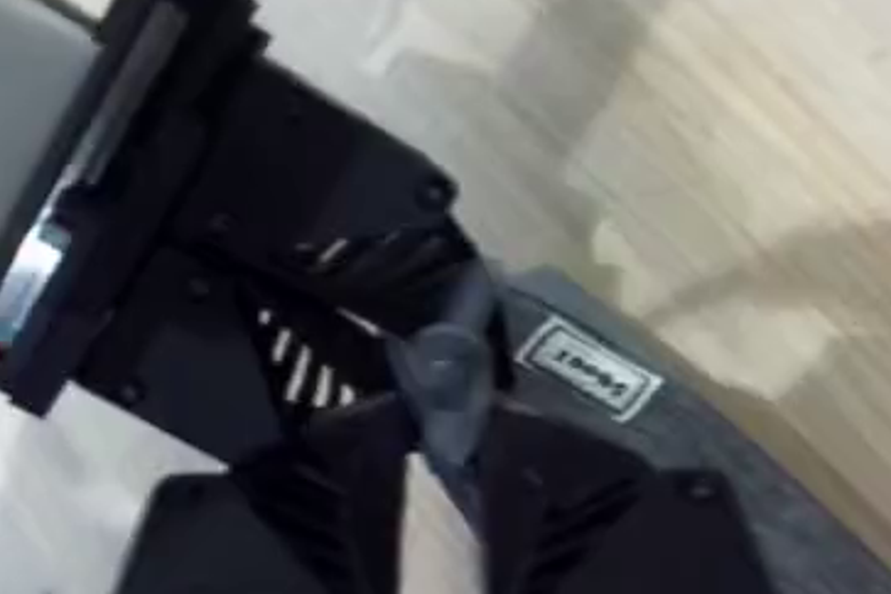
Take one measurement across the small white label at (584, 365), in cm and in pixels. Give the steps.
Physical size ≈ 3.6 cm
Edge pixels: (533, 335), (644, 402)
Size in the image = √((644 - 533)² + (402 - 335)²) = 130 px
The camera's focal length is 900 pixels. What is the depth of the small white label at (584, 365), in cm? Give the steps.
Distance = focal length · physical size / size in the image = 900 · 3.6 / 130 = 24.9 cm
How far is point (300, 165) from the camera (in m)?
0.193
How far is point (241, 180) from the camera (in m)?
0.191
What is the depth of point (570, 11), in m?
0.294
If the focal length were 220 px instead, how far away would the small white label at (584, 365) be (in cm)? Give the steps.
Distance = focal length · physical size / size in the image = 220 · 3.6 / 130 = 6.1 cm
